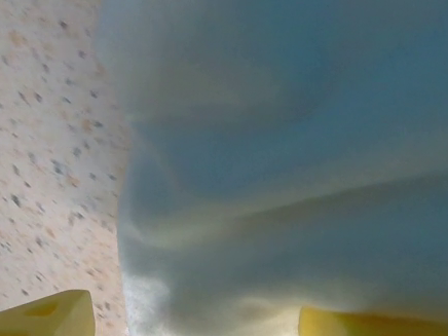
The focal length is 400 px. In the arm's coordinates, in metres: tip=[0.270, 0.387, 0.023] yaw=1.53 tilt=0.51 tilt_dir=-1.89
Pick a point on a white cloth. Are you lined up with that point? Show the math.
White cloth: pixel (312, 64)
Where the gripper would land: (206, 299)
Error right in the image ~ 0.020 m
Error up in the image ~ 0.055 m
Image right, in the arm's axes = (cos(yaw), sin(yaw)) = (cos(1.53), sin(1.53)) = (0.041, 0.999)
Image up, in the arm's axes = (-sin(yaw), cos(yaw)) = (-0.999, 0.041)
Move = error right * image right + error up * image up = 0.020 * (0.041, 0.999) + 0.055 * (-0.999, 0.041) = (-0.054, 0.022) m
New position = tip + move = (0.270, 0.387) + (-0.054, 0.022) = (0.216, 0.409) m
Length of the move = sqrt((-0.054)**2 + 0.022**2) = 0.058 m
Lined up (within 0.02 m)? 0.058 >= 0.02, so no
